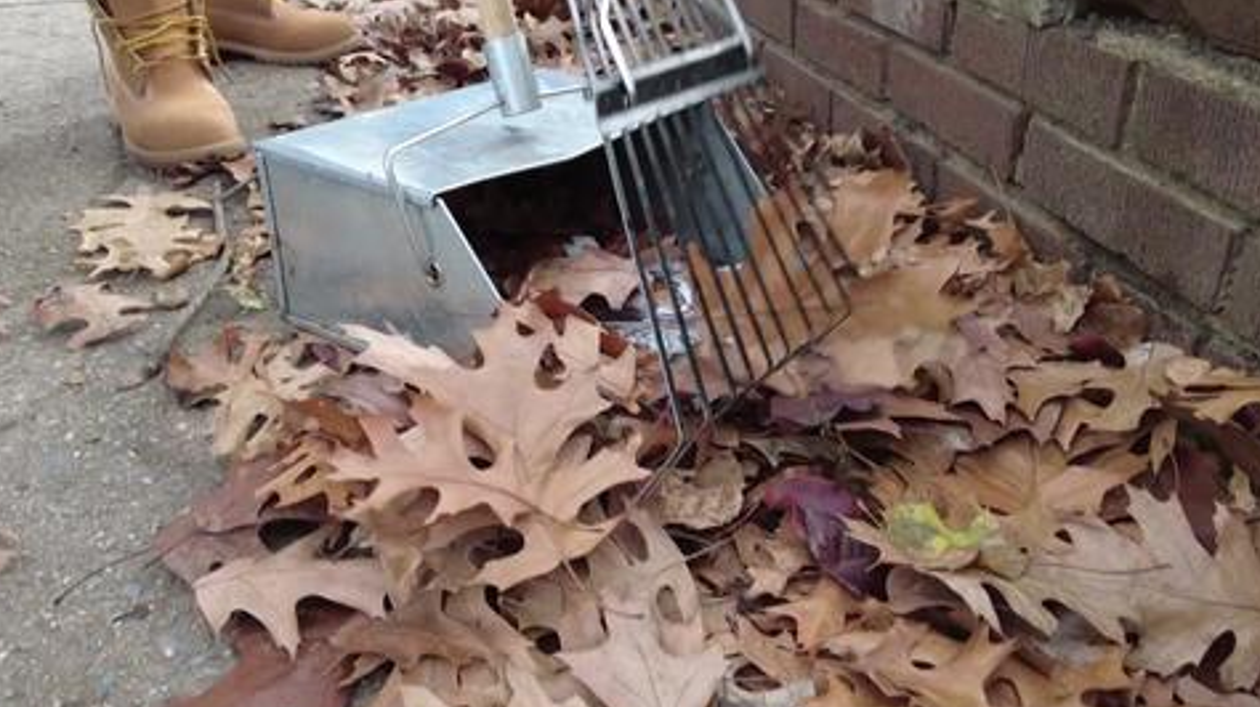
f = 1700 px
Question: Okay, the spot at (1099, 418) versus the tan work boot at (160, 62): which one's closer to the camera?
Answer: The spot at (1099, 418).

Question: Check whether the distance from the camera to the dried oak leaf at (498, 421) is below 55 inches. (yes/no)
Answer: Yes.

Question: Camera distance of the rake tine at (663, 269), in inches?
Answer: 43.2 inches.

Question: depth from camera for the spot at (633, 548)
Report lengths in inches.
Answer: 42.3 inches.

Question: Could you figure out which of the spot at (442, 272) and the spot at (873, 33) is farther away?
Answer: The spot at (873, 33).

Question: How far are the rake tine at (663, 269) and the tan work boot at (160, 62) from each other, in inches?
Answer: 32.1 inches.

Question: How far is the spot at (1099, 418) located from the spot at (633, 548), in inches?
Answer: 12.1 inches.

